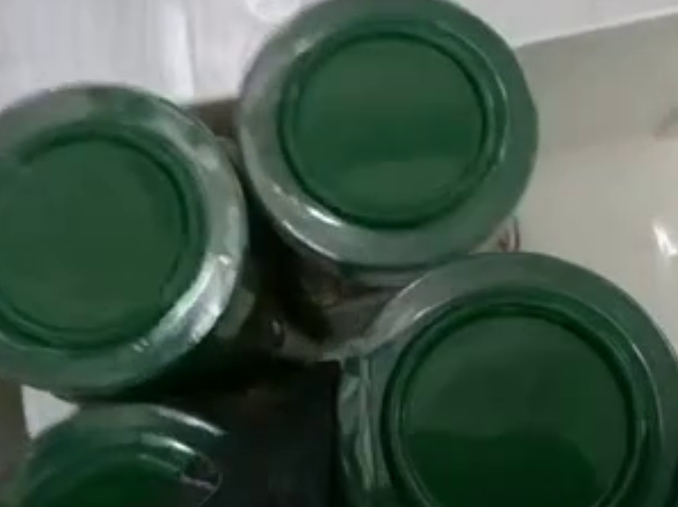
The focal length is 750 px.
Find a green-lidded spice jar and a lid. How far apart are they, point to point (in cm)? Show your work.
Green-lidded spice jar: at (519, 435), depth ≈ 8.5 cm
Lid: at (89, 198), depth ≈ 9.9 cm
Offset in the image plane ≈ 6.3 cm
Depth offset = 9.9 − 8.5 = 1.4 cm
Distance = √(offset in the image plane² + depth offset²) = √(6.3² + 1.4²) = 6.5 cm
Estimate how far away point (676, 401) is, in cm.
8.7
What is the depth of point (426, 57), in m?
0.107
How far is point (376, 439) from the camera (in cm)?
8.6
